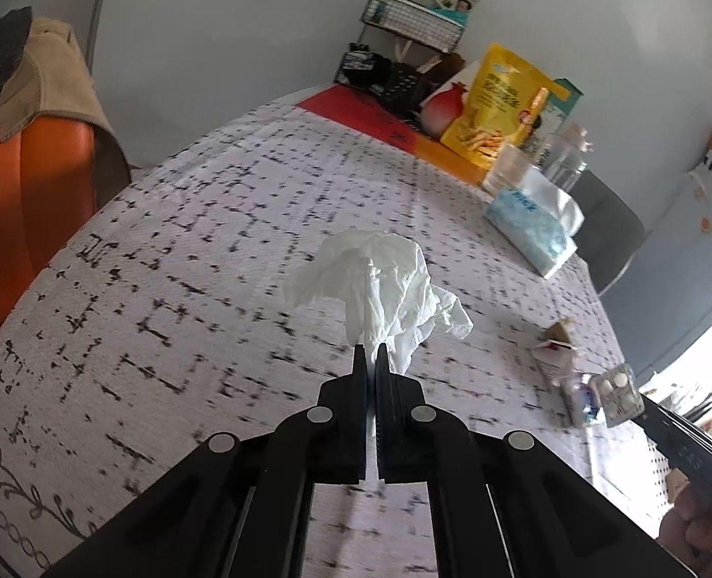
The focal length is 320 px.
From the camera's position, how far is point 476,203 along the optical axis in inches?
18.68

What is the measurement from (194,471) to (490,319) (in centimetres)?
28.4

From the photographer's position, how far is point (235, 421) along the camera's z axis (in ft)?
0.484

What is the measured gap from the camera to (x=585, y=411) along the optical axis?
0.224 metres

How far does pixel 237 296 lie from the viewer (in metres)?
0.199

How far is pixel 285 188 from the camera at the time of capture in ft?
0.976

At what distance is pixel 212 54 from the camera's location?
0.768 metres

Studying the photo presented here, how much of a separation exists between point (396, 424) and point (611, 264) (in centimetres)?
93.6

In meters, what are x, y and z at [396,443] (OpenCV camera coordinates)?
(0.010, 0.040, 0.074)

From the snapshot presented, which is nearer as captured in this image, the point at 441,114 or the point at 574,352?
the point at 574,352

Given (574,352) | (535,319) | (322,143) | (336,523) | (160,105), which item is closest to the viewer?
(336,523)

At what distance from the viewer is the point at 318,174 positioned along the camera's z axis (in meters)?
0.341

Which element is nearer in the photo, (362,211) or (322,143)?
(362,211)

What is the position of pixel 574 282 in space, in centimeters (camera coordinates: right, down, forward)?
(37.5, -0.6, 44.8)

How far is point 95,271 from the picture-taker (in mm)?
160

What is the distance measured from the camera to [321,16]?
676 millimetres

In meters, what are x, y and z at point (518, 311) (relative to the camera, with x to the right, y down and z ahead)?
(0.178, 0.027, 0.314)

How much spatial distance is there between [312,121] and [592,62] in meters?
0.954

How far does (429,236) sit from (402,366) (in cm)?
23.4

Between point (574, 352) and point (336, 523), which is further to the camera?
point (574, 352)

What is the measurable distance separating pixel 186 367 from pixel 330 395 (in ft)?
0.352

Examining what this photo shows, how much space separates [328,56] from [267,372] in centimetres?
96.0

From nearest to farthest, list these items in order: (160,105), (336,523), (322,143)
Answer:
(336,523), (322,143), (160,105)
